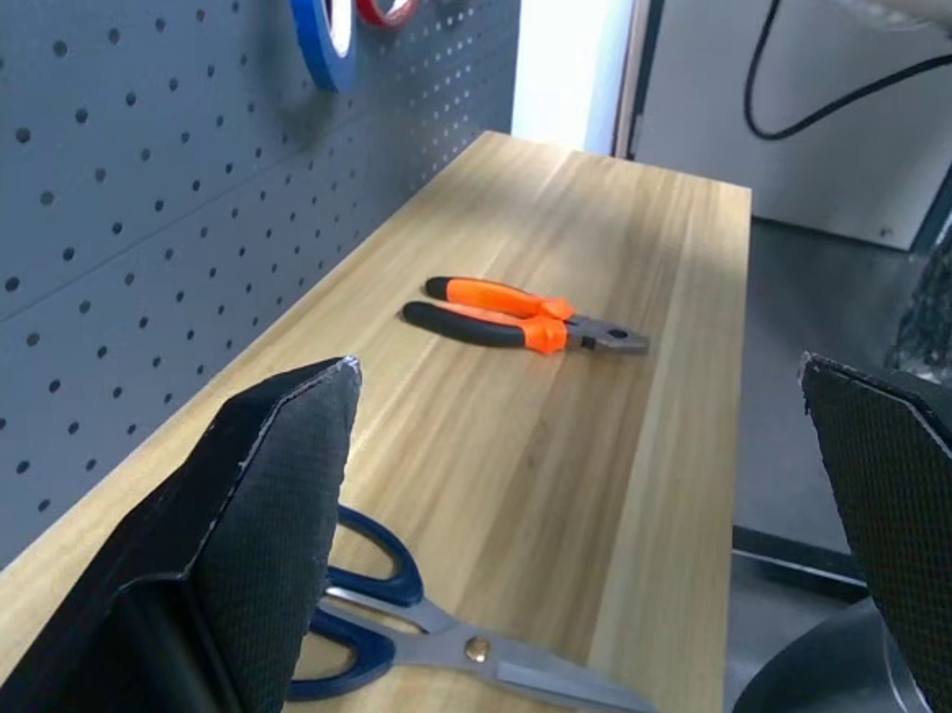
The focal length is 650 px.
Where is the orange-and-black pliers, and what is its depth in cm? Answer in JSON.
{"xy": [495, 315], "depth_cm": 43.4}
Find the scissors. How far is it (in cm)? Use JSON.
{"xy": [451, 643], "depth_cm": 26.1}
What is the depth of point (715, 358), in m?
0.435
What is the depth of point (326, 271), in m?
0.460
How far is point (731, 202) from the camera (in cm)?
64.2
